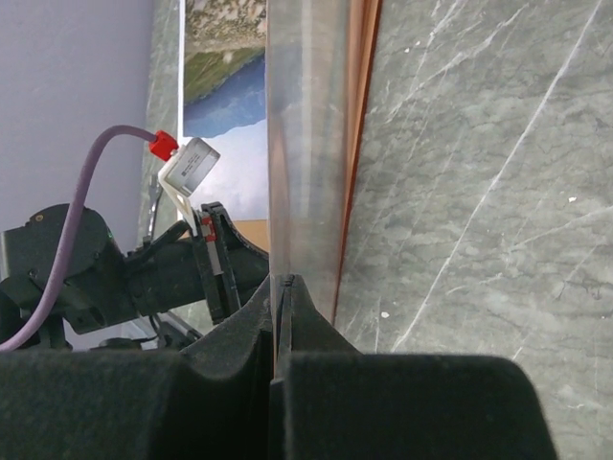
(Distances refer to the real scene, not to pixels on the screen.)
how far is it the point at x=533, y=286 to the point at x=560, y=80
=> About 13.4 centimeters.
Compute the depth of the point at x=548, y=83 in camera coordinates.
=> About 27.0 centimeters.
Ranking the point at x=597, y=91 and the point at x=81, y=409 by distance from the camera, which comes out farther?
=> The point at x=597, y=91.
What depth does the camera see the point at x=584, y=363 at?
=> About 25.6 centimeters.
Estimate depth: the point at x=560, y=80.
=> About 26.5 centimeters.
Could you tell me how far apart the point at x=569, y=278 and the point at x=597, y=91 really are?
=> About 11.5 centimeters.
